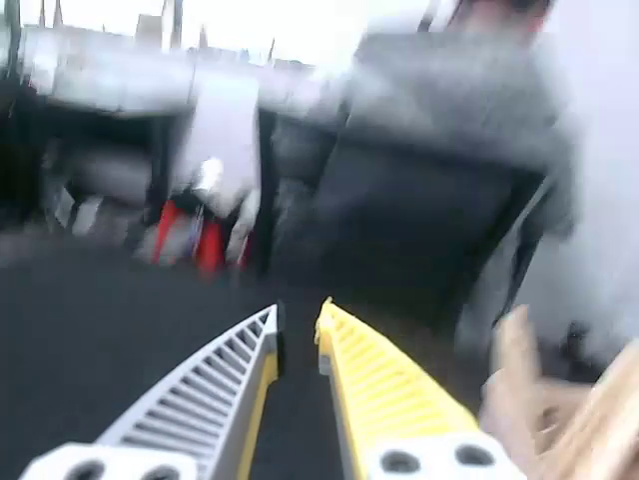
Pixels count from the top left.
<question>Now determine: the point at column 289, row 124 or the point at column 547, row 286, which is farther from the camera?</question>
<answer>My answer is the point at column 547, row 286.</answer>
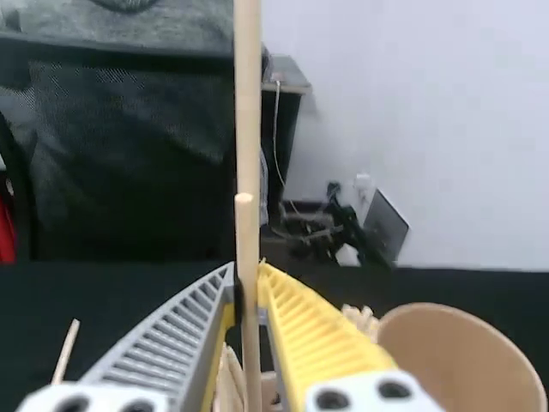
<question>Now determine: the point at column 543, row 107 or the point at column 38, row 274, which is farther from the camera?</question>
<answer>My answer is the point at column 543, row 107.</answer>
